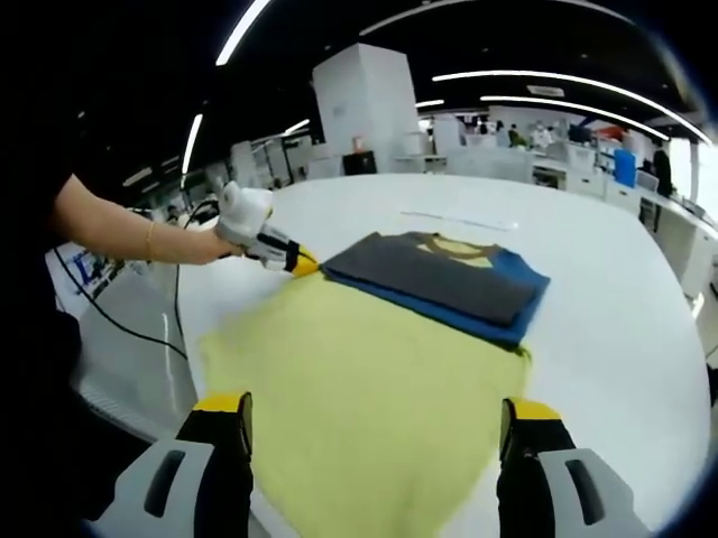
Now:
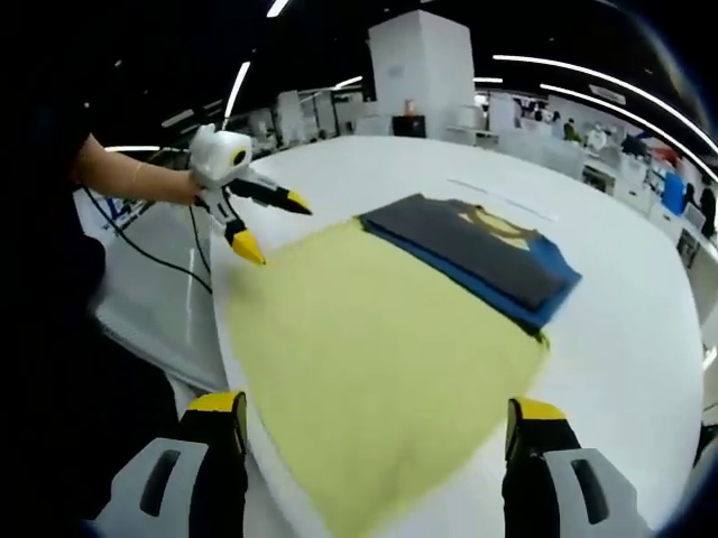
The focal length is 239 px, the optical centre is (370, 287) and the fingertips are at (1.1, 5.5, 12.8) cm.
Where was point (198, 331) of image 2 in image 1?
[181, 401]
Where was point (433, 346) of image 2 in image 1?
[413, 385]
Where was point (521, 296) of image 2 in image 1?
[491, 315]
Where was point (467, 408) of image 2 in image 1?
[460, 437]
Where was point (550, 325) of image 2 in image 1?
[528, 337]
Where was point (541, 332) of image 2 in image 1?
[520, 346]
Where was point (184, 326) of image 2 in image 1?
[168, 399]
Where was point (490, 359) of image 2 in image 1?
[473, 385]
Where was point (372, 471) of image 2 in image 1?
[378, 513]
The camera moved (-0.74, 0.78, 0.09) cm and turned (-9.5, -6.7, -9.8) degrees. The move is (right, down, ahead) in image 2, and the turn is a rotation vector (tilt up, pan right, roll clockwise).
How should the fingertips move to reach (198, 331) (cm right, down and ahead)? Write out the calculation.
Match in image 1: (181, 401)
Lens distortion: too large to triangulate
Depth ~ 23.3 cm
Right of the camera ~ -21.1 cm
Down from the camera ~ 5.3 cm
Offset = (right, down, depth) - fingertips = (-21.1, 5.3, 23.3) - (1.1, 5.5, 12.8) = (-22.2, -0.2, 10.5) cm
Is that point where the fingertips would close? no
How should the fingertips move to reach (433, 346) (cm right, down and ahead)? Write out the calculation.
Match in image 1: (413, 385)
Lens distortion: small
With the camera's turn undone = (413, 385) rotated by (9.5, 6.7, 9.8) degrees = (426, 351)
Parallax in x = 426 - 433 = -7 px, too small to triangulate
Depth ~ 20.6 cm
Right of the camera ~ 5.6 cm
Down from the camera ~ 5.3 cm
Offset = (right, down, depth) - fingertips = (5.6, 5.3, 20.6) - (1.1, 5.5, 12.8) = (4.5, -0.2, 7.8) cm
Is that point where the fingertips would close? no
